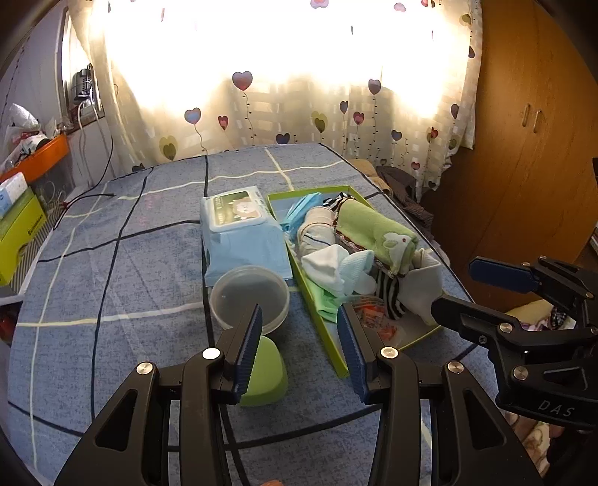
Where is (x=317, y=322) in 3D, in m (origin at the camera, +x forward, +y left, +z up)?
(0.220, -0.020, -0.071)

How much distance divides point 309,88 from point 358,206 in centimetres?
55.3

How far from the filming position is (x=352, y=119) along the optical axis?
27.29 inches

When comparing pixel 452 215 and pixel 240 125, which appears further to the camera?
pixel 452 215

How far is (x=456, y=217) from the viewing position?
2.825 feet

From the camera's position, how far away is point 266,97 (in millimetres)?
560

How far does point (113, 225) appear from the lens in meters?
0.339

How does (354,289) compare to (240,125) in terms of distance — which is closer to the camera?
(354,289)

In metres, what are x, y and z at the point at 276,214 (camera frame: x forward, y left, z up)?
(0.355, 0.033, 0.057)

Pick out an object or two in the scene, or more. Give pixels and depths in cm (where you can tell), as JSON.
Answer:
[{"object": "green lid", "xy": [264, 372], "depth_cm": 14.6}, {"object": "wardrobe", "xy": [535, 150]}, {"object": "green-rimmed tray", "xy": [329, 346], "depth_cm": 20.0}, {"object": "blue wipes pack", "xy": [239, 232], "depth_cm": 23.4}, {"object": "beige roll", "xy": [318, 228], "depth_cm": 27.7}, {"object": "clear round tub", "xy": [249, 294]}]

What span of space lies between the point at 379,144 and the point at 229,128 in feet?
1.943

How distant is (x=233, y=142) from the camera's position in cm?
63.1

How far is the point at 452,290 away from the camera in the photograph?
0.267 metres

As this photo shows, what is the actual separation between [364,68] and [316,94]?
226 mm

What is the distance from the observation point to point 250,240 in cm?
23.8

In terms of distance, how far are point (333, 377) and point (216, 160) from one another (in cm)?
53.7

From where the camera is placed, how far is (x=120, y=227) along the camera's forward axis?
1.101ft

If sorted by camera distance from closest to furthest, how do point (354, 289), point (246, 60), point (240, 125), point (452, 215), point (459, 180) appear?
point (354, 289), point (246, 60), point (240, 125), point (459, 180), point (452, 215)
